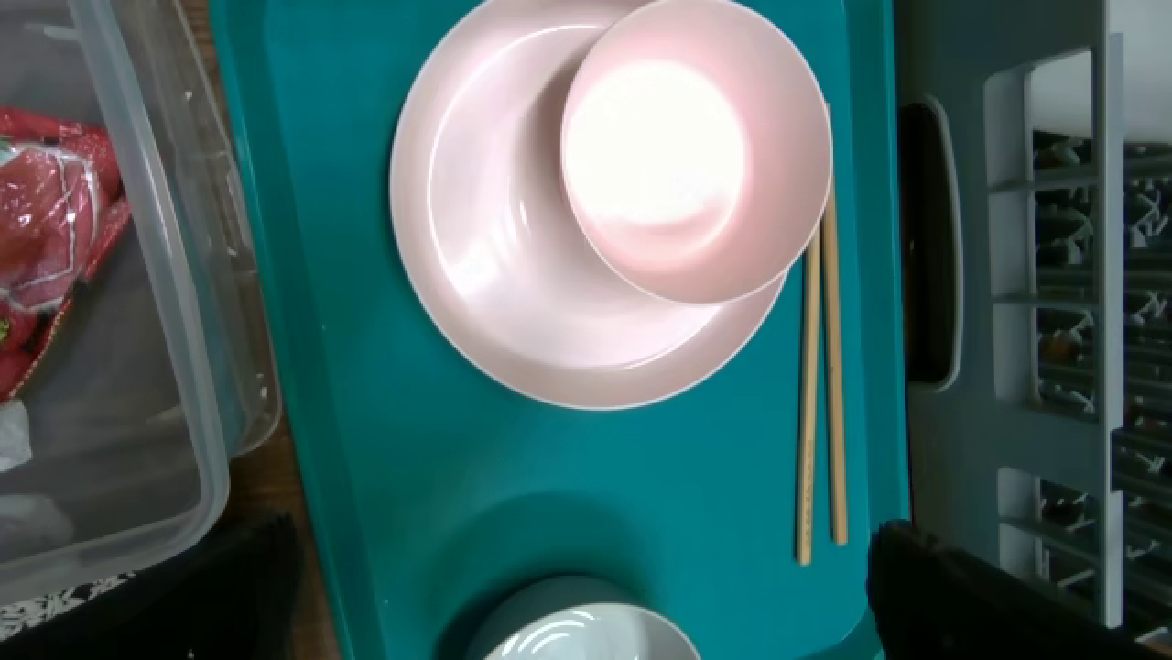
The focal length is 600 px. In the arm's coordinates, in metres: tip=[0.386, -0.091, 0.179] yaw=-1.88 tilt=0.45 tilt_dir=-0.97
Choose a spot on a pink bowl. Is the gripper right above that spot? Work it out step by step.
Pink bowl: pixel (698, 153)
Going straight down, the gripper lands at: (475, 371)
Gap right in the image ≈ 0.106 m
Gap up in the image ≈ 0.098 m
Image right, in the arm's axes = (cos(yaw), sin(yaw)) = (cos(-1.88), sin(-1.88)) = (-0.304, -0.953)
Image up, in the arm's axes = (-sin(yaw), cos(yaw)) = (0.953, -0.304)
Move = gap right * image right + gap up * image up = 0.106 * (-0.304, -0.953) + 0.098 * (0.953, -0.304) = (0.061, -0.131) m
New position = tip + move = (0.386, -0.091) + (0.061, -0.131) = (0.447, -0.222) m
Length of the move = sqrt(0.061^2 + (-0.131)^2) = 0.145 m
Lined up (within 0.02 m)? 0.145 >= 0.02, so no
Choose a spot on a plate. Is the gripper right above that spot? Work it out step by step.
Plate: pixel (596, 347)
Going straight down, the gripper lands at: (475, 371)
Gap right in the image ≈ 0.057 m
Gap up in the image ≈ 0.007 m
Image right, in the arm's axes = (cos(yaw), sin(yaw)) = (cos(-1.88), sin(-1.88)) = (-0.304, -0.953)
Image up, in the arm's axes = (-sin(yaw), cos(yaw)) = (0.953, -0.304)
Move = gap right * image right + gap up * image up = 0.057 * (-0.304, -0.953) + 0.007 * (0.953, -0.304) = (-0.011, -0.056) m
New position = tip + move = (0.386, -0.091) + (-0.011, -0.056) = (0.375, -0.147) m
Length of the move = sqrt((-0.011)^2 + (-0.056)^2) = 0.057 m
Lined up (within 0.02 m)? 0.057 >= 0.02, so no
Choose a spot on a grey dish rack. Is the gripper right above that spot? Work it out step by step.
Grey dish rack: pixel (1035, 208)
Going straight down, the gripper lands at: (475, 371)
Gap right in the image ≈ 0.247 m
Gap up in the image ≈ 0.072 m
Image right, in the arm's axes = (cos(yaw), sin(yaw)) = (cos(-1.88), sin(-1.88)) = (-0.304, -0.953)
Image up, in the arm's axes = (-sin(yaw), cos(yaw)) = (0.953, -0.304)
Move = gap right * image right + gap up * image up = 0.247 * (-0.304, -0.953) + 0.072 * (0.953, -0.304) = (-0.006, -0.257) m
New position = tip + move = (0.386, -0.091) + (-0.006, -0.257) = (0.380, -0.348) m
Length of the move = sqrt((-0.006)^2 + (-0.257)^2) = 0.257 m
Lined up (within 0.02 m)? 0.257 >= 0.02, so no
